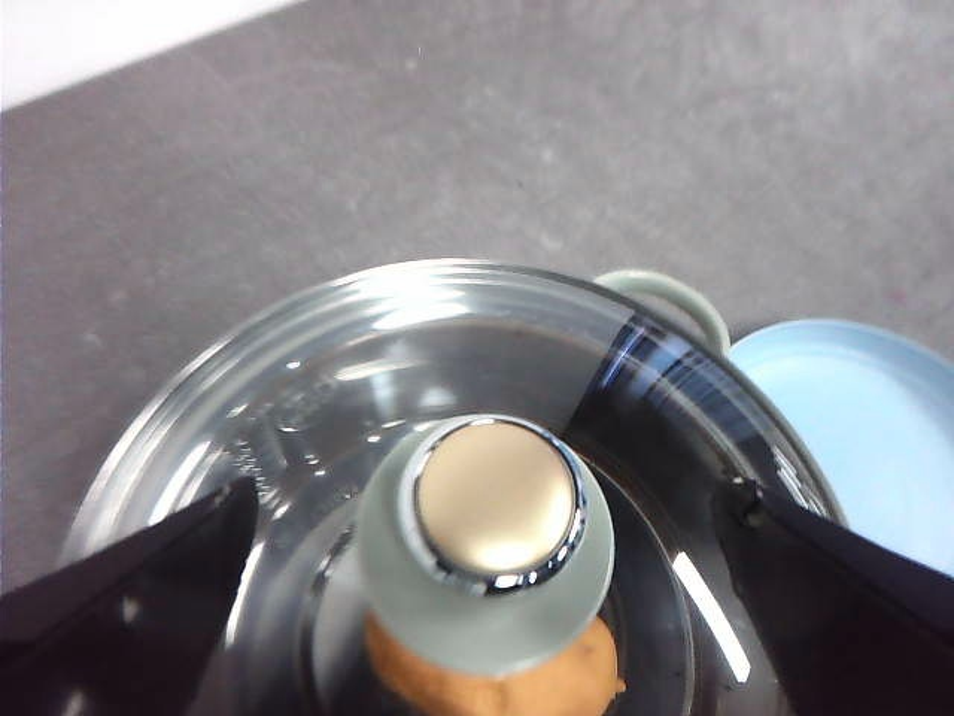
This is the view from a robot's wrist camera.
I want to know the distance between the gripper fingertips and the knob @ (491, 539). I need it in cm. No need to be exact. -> 3 cm
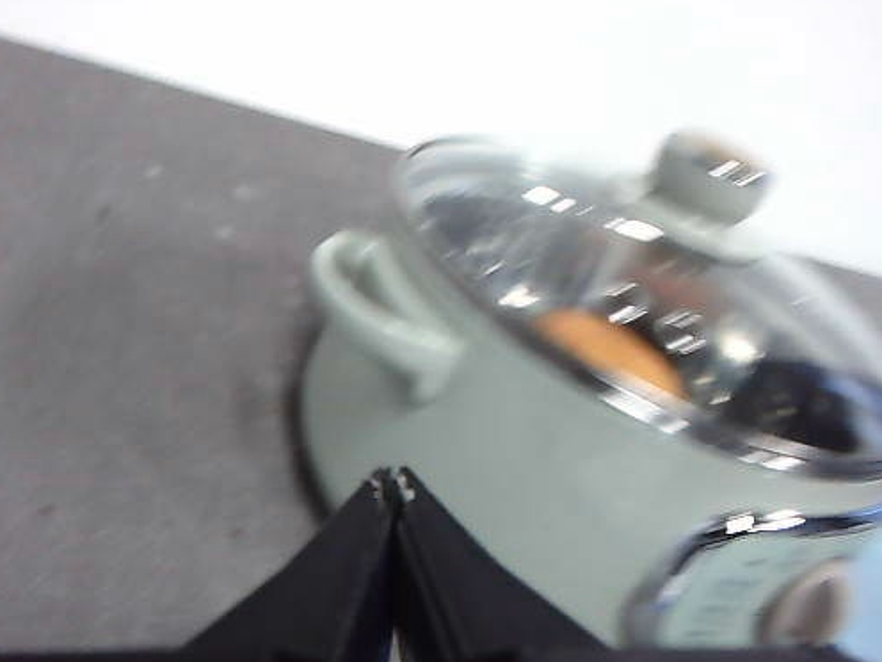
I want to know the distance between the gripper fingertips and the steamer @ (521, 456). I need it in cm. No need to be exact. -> 14 cm
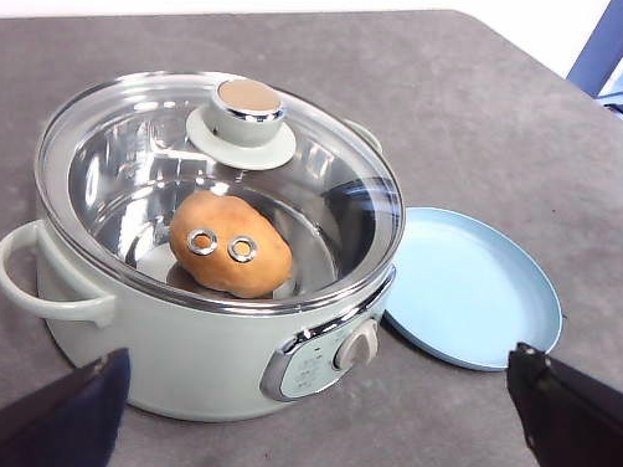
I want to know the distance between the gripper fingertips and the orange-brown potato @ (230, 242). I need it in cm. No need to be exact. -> 25 cm
